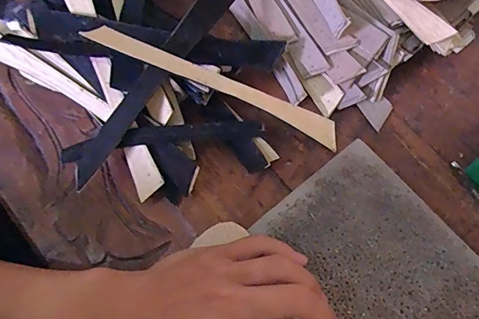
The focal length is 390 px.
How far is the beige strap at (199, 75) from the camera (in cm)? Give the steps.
Opposite edges: (97, 28), (335, 136)
Real size ~ 19.3 cm
Size in pixels = sqrt((335 - 97)**2 + (136 - 28)**2) = 261 px
Distance from the camera = focal length * real size / size in pixels = 390 * 19.3 / 261 = 28.8 cm
